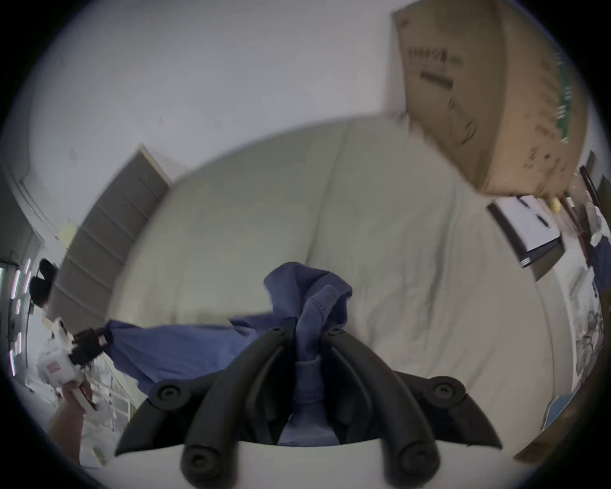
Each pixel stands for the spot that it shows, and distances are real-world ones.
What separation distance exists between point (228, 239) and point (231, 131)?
706 millimetres

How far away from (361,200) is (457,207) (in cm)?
21.6

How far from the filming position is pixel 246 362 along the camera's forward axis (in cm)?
6.3

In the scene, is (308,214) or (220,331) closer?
(220,331)

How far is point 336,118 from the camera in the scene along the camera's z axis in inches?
28.05

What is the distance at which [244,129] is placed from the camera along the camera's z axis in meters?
0.783

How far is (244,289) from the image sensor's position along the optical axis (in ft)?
1.106

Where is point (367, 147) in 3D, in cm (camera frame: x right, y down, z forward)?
(19.3, -30.2, 49.0)

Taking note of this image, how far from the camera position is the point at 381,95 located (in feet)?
1.931

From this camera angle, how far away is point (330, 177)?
1.479 feet

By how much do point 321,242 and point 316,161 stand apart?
0.989 ft

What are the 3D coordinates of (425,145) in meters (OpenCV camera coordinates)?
(0.377, -0.312, 0.432)

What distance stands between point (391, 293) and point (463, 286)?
0.422 feet

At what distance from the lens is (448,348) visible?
0.582 feet

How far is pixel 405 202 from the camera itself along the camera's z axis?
1.106 ft

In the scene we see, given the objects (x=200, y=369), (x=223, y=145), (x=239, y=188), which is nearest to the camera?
(x=200, y=369)

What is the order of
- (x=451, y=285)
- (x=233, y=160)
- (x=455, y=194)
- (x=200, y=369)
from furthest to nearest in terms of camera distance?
(x=233, y=160) → (x=455, y=194) → (x=200, y=369) → (x=451, y=285)

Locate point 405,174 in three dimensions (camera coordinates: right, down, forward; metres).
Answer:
(0.248, -0.175, 0.382)

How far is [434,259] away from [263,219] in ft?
1.238

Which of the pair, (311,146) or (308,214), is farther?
(311,146)

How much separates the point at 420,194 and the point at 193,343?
1.863 ft

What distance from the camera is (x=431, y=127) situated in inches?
17.23

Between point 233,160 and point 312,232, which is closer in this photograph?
point 312,232
